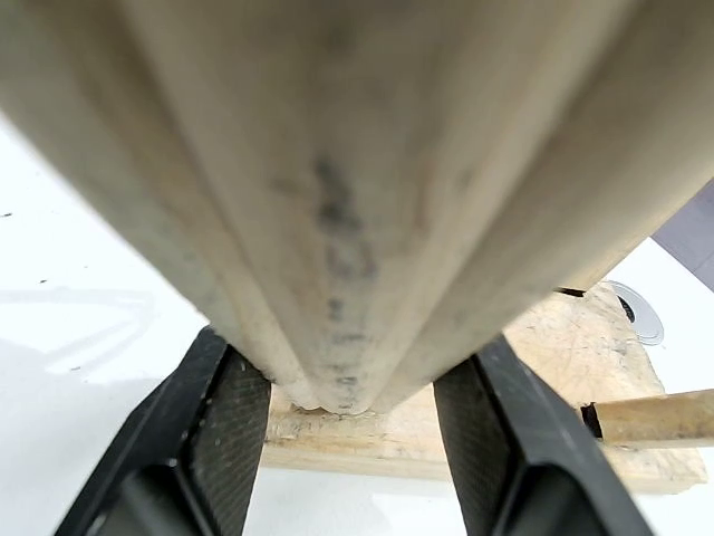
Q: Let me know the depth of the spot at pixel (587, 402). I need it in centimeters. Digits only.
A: 17.4
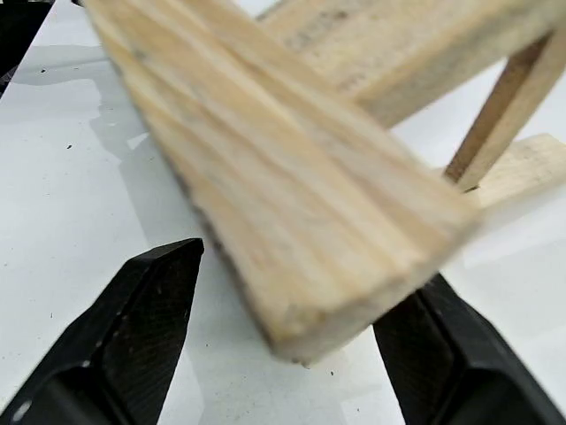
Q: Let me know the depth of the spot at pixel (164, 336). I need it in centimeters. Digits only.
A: 7.2
